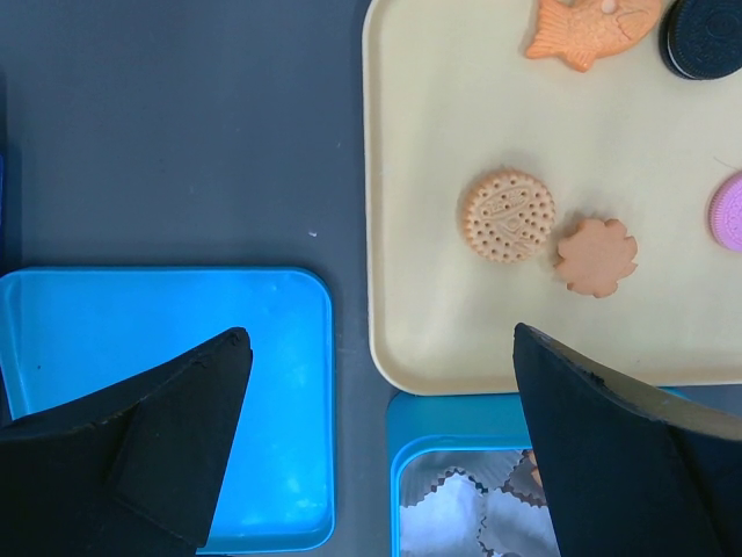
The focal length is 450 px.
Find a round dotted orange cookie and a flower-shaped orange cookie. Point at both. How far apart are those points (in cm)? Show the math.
Round dotted orange cookie: at (508, 205), depth ≈ 23.6 cm
Flower-shaped orange cookie: at (598, 254), depth ≈ 24.1 cm
Offset across the image ≈ 5.6 cm
Depth offset = 24.1 − 23.6 = 0.5 cm
Straight-line distance = √(offset across the image² + depth offset²) = √(5.6² + 0.5²) = 5.6 cm
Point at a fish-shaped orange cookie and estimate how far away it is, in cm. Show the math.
Position in the image: (583, 31)
Edges: (536, 35), (645, 35)
Size in pixels = 645 − 536 = 109 px
True size ≈ 5.0 cm
Depth = focal length × true size / size in pixels = 450 × 5.0 / 109 = 20.6 cm
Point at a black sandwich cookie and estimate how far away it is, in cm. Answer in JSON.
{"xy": [699, 29], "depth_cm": 21.7}
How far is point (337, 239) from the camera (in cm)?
24.9
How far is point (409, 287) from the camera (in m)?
0.26
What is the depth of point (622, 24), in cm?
21.0
